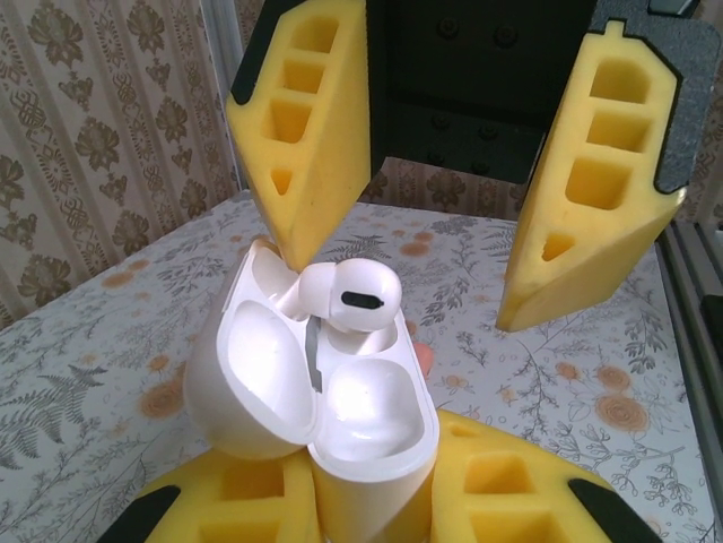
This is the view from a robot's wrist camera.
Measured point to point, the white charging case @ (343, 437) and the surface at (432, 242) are 57.9 cm apart.
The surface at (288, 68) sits 10.2 cm from the camera.
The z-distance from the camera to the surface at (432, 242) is 63.7 cm.
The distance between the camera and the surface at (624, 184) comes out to 8.4 cm.
